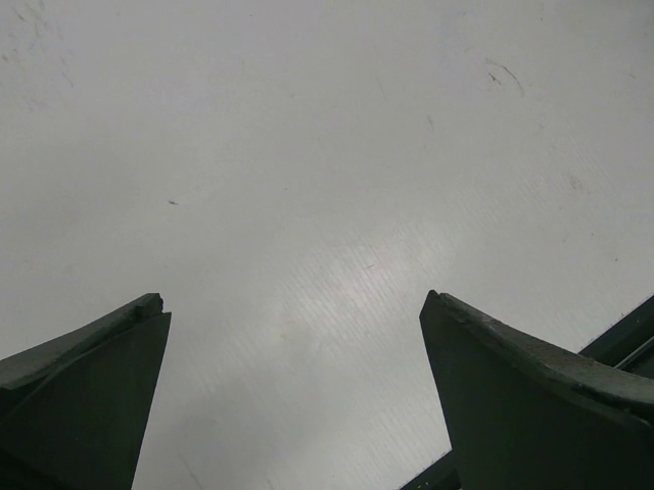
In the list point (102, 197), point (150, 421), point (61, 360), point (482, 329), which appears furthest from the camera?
point (102, 197)

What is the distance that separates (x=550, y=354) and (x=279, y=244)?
26.7 centimetres

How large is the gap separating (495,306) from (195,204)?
0.25m

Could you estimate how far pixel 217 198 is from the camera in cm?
34.6

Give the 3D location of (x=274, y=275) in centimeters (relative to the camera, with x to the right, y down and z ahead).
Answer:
(-4.1, 2.3, 34.0)

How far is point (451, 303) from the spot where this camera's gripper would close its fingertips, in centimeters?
4.8

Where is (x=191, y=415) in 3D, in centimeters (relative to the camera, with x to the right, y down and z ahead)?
(-9.7, 12.2, 31.0)

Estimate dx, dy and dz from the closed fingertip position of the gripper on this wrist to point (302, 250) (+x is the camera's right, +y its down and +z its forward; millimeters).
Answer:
(-10, -15, 199)

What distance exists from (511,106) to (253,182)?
0.788 ft

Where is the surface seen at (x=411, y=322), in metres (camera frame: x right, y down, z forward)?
(0.065, 0.060, 0.348)

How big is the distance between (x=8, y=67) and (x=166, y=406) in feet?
0.97

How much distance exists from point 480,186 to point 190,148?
24.3 cm

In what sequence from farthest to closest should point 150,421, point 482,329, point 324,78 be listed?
point 324,78 → point 150,421 → point 482,329

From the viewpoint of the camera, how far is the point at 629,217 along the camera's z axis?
39.8cm

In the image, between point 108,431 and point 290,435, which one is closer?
point 108,431

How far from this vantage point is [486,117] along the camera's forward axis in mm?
397

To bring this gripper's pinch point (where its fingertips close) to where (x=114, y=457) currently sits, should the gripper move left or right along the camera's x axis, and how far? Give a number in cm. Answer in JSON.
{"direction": "left", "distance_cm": 4.2}

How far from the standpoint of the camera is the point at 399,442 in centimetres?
32.8

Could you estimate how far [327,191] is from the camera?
0.36 meters

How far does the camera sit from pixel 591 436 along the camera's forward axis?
0.07 meters

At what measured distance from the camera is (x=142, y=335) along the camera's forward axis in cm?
12.1

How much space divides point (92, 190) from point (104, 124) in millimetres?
56

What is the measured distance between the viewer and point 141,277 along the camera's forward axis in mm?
325

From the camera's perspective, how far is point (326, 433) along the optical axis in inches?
12.66

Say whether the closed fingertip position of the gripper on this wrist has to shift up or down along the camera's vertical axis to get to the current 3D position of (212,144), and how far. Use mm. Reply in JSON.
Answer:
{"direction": "up", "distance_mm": 101}

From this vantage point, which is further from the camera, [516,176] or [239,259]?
[516,176]
